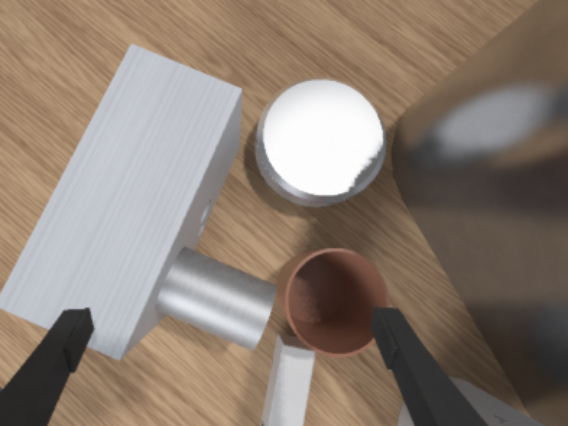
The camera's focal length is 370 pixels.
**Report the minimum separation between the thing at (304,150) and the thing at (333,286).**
About 3.0 centimetres

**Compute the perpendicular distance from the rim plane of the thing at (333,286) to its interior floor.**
About 6.6 centimetres

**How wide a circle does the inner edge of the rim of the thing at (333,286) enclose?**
About 5.0 centimetres

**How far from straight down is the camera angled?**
About 9°

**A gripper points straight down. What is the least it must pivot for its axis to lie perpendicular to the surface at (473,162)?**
About 90°

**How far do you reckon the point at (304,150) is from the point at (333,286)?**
About 9.5 centimetres

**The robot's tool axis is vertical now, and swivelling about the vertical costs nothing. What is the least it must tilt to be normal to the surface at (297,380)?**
About 0°

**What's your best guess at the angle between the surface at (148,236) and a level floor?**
About 0°

